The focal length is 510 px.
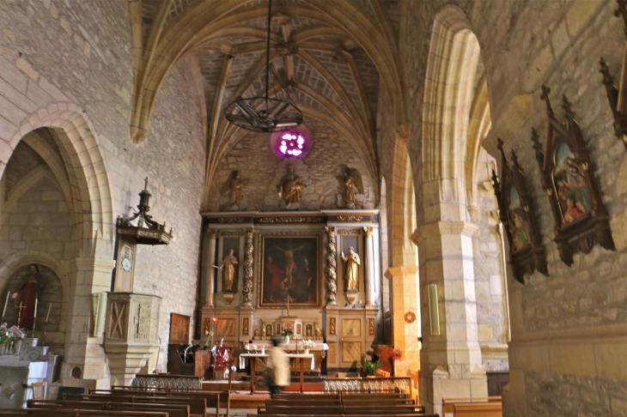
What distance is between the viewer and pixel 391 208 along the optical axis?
42.9 ft

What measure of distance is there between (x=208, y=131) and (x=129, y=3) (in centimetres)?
629

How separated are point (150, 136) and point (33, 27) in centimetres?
442

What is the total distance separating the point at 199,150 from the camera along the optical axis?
16.2 metres

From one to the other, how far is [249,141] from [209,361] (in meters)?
8.01

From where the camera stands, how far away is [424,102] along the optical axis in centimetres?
839

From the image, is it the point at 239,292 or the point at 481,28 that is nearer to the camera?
the point at 481,28

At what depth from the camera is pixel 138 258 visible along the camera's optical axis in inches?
429

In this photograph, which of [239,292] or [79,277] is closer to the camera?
[79,277]

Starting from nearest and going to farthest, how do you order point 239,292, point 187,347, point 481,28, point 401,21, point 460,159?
point 481,28
point 460,159
point 401,21
point 187,347
point 239,292

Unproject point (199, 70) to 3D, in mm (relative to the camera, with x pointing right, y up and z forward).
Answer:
(-3502, 4241, 15648)

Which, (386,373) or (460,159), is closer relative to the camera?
(460,159)

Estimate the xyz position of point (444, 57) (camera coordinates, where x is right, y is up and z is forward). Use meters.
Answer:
(2.04, 2.36, 7.93)

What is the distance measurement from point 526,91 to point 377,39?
7.36m

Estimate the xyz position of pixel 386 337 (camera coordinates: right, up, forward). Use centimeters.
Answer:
(222, -391, 1540)

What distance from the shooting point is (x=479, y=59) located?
393 inches

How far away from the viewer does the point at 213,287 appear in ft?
53.8

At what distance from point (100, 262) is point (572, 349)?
26.3 ft

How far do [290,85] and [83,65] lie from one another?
891cm

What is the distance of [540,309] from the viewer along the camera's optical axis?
172 inches

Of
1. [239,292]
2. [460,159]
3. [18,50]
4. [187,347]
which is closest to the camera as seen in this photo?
[18,50]

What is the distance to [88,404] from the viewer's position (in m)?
5.37

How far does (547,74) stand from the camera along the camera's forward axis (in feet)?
13.5
